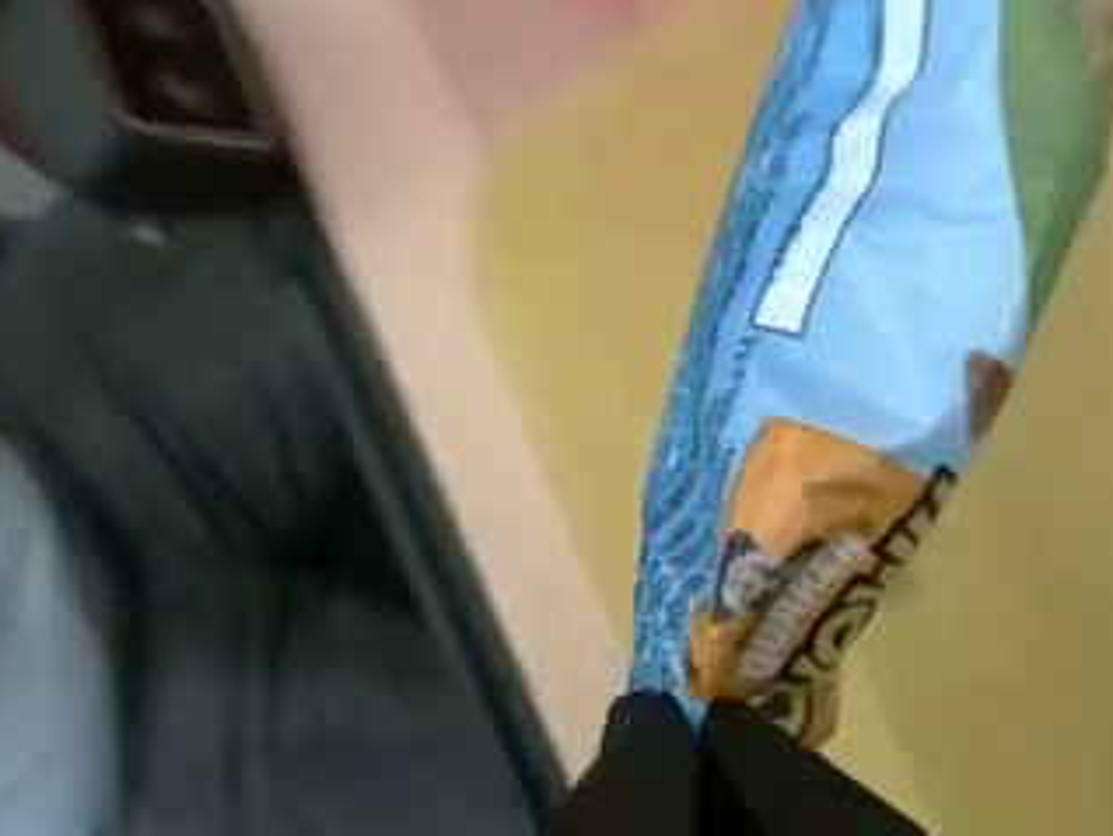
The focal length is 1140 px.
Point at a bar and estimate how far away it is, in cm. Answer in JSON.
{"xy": [859, 334], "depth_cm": 10.7}
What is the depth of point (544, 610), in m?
0.251
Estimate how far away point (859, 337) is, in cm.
10.7
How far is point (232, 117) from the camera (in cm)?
25.6
